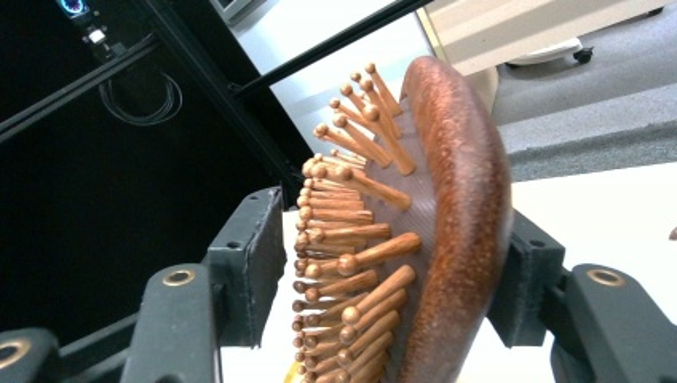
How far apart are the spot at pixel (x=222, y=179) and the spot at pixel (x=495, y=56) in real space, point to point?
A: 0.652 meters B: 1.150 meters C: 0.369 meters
B
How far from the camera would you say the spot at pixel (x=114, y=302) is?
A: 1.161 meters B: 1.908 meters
A
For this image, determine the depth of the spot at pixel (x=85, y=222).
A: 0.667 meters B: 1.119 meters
B
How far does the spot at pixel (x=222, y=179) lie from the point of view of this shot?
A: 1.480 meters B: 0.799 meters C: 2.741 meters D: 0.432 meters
A
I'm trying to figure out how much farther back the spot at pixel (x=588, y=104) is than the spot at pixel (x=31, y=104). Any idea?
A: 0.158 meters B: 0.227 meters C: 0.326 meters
B
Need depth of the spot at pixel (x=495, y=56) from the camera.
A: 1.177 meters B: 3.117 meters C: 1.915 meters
A
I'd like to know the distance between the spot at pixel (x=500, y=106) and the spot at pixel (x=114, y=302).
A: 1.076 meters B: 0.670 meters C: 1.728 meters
C
